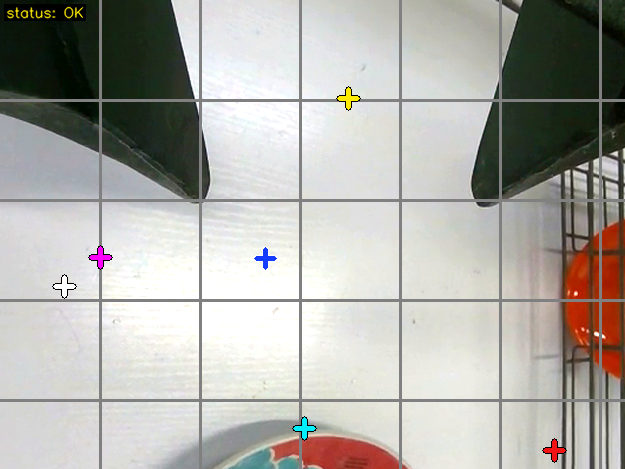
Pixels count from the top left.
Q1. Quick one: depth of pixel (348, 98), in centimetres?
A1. 31.0 centimeters

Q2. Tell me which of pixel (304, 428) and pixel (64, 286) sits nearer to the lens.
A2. pixel (64, 286)

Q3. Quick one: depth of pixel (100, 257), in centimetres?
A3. 22.4 centimeters

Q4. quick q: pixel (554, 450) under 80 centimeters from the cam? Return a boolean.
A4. true

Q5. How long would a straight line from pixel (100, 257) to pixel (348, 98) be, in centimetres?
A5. 18.3 centimeters

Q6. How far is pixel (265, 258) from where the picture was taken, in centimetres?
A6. 26.9 centimeters

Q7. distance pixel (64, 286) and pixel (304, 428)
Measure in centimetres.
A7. 15.6 centimeters

